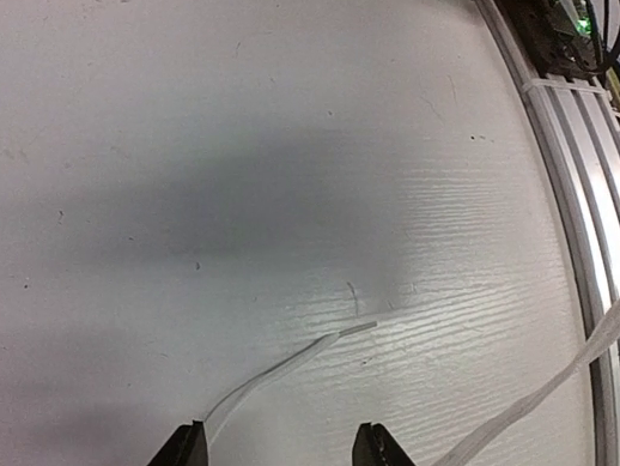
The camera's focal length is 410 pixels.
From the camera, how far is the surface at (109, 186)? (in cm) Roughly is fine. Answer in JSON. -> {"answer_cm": 19}
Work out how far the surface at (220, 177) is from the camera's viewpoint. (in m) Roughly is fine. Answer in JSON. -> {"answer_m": 0.20}
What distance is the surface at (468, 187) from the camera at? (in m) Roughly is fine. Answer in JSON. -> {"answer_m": 0.22}
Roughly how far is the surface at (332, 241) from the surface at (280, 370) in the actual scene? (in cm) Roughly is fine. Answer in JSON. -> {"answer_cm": 7}
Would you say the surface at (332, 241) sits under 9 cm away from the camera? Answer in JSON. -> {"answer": false}
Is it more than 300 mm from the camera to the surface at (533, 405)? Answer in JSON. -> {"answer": false}
